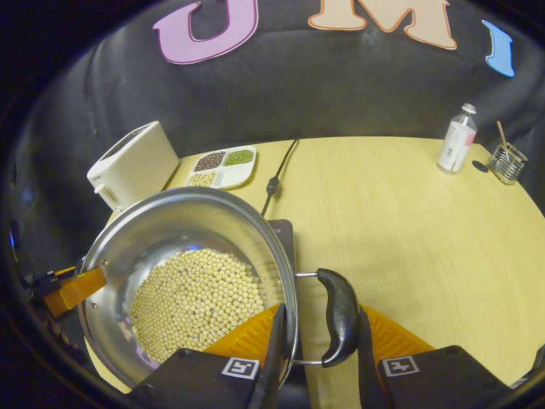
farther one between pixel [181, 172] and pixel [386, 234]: Pixel [181, 172].
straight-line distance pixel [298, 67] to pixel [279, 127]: 18 cm.
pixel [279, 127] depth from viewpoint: 49 cm.
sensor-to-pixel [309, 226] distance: 31 cm.
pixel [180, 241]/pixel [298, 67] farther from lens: Pixel [298, 67].
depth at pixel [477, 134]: 37 cm.
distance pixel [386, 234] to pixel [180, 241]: 29 cm.
